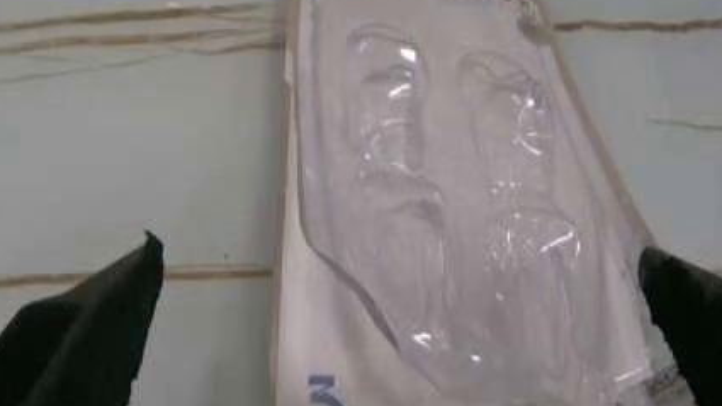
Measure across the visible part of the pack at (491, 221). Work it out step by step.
Physical size ≈ 11.4 cm
Endpoints: (285, 216), (645, 226)
Apparent size = √((645 - 285)² + (226 - 216)²) = 360 px
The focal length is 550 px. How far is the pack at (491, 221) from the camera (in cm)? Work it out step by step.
Depth = focal length · physical size / apparent size = 550 · 11.4 / 360 = 17.4 cm
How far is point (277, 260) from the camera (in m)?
0.16
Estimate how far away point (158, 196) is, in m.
0.16
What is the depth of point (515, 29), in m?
0.22
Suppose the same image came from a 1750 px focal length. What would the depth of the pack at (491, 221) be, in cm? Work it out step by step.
Depth = focal length · physical size / apparent size = 1750 · 11.4 / 360 = 55.4 cm
